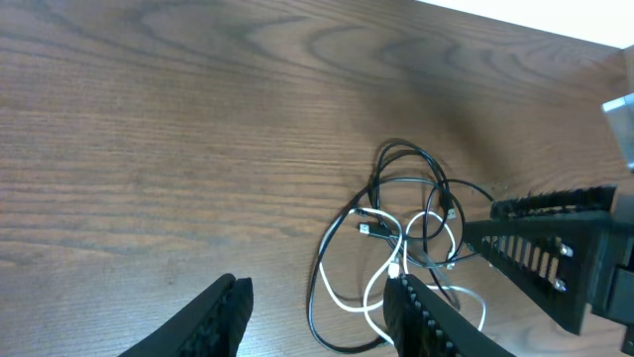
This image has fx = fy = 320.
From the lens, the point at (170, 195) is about 33 cm away.
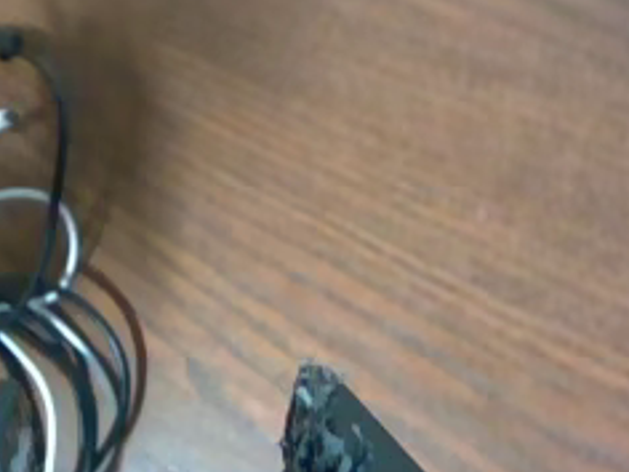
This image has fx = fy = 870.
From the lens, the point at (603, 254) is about 35 cm away.
